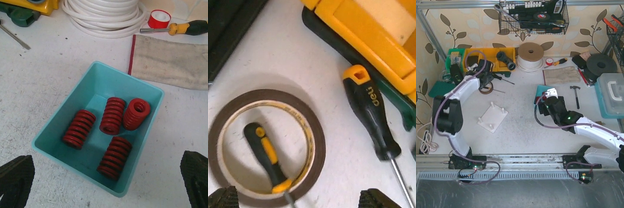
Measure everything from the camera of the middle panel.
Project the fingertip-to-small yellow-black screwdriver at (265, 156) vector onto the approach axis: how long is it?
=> 0.085 meters along the approach axis.
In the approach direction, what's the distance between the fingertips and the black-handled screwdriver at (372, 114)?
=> 0.124 meters forward.
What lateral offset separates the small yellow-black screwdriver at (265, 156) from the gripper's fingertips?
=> Maybe 0.029 meters left.
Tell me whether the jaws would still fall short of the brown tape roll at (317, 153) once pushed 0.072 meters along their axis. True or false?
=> True
